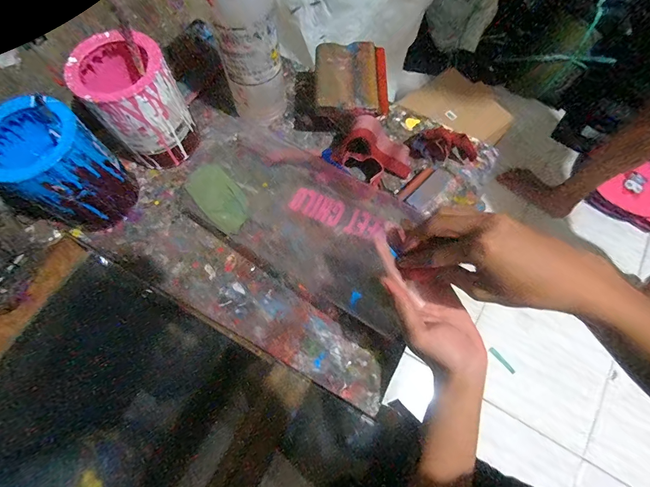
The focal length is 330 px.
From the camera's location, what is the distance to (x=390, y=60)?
2.954 feet

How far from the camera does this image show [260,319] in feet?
1.36

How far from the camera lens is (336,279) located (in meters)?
0.43

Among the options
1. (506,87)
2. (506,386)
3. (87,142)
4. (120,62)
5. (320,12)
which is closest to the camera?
(87,142)

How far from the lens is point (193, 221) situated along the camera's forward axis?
0.46m

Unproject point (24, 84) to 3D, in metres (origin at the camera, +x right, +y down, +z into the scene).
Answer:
(-0.382, -0.202, 0.412)

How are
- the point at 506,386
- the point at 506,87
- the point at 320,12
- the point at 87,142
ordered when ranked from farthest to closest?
the point at 506,87 > the point at 506,386 > the point at 320,12 > the point at 87,142

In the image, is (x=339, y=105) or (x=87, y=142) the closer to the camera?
(x=87, y=142)

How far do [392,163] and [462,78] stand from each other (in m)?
1.18

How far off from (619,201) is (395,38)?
38.28 inches

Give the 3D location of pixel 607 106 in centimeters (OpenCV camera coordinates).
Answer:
(99.7, -48.5, 119.3)

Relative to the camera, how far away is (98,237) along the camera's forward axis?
0.45m

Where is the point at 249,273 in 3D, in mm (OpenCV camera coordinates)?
(-101, 40, 437)

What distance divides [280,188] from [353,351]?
0.25 m

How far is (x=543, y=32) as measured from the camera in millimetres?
1231

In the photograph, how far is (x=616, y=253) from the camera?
47.31 inches

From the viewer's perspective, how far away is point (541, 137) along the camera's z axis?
1.34m

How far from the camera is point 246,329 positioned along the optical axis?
1.337ft

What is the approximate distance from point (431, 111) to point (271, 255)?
134.4 centimetres

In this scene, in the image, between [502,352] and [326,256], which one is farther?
[502,352]

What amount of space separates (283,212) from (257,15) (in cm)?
23.5

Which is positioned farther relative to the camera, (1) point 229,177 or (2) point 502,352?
(2) point 502,352

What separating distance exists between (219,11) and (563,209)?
133.9 cm
